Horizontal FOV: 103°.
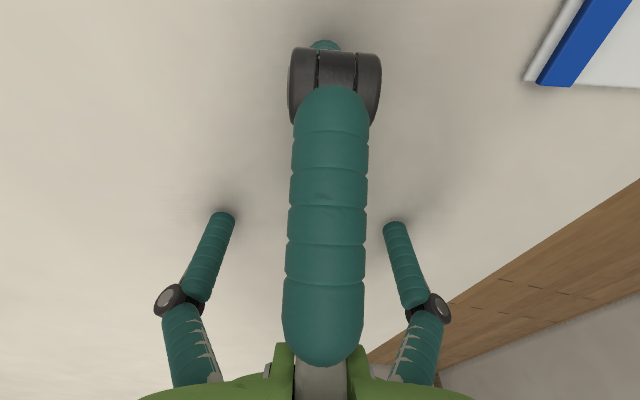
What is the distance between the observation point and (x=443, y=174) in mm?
126

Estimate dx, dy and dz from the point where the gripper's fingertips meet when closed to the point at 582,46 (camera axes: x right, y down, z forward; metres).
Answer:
(0.089, -0.042, -0.049)

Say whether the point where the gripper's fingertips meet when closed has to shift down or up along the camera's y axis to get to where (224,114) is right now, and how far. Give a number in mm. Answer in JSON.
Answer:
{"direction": "up", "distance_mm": 27}

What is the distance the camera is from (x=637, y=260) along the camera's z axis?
149.1cm

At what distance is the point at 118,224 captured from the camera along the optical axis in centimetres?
15.1

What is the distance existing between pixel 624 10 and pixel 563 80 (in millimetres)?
21

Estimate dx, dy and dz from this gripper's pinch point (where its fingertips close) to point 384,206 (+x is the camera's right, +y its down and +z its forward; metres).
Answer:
(0.039, 0.012, 0.010)

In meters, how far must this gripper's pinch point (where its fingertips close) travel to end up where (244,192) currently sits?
0.037

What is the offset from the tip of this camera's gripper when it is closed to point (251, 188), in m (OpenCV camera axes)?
(-0.032, 0.002, 0.001)

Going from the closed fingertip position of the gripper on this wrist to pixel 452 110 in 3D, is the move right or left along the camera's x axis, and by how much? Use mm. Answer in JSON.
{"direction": "right", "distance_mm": 57}

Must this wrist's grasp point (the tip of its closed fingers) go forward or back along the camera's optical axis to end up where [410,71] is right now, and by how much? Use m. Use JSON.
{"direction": "back", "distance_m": 0.037}

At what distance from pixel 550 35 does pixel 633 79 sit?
41 millimetres

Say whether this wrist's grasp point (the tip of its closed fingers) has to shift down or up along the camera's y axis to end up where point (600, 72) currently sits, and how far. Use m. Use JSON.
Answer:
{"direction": "up", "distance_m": 0.038}

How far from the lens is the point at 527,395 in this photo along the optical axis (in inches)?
87.58

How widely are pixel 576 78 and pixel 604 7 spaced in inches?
0.82

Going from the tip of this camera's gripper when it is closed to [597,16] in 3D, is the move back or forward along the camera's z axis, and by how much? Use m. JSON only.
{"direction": "back", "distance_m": 0.054}

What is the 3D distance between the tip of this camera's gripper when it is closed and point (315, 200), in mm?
92

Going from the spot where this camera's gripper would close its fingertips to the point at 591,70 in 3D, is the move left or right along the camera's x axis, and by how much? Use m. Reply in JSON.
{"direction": "right", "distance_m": 0.100}

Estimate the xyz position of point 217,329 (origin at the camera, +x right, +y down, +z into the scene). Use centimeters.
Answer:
(-10.6, 13.5, 26.3)

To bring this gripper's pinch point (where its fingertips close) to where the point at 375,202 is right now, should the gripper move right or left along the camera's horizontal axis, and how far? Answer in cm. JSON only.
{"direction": "right", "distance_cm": 3.4}
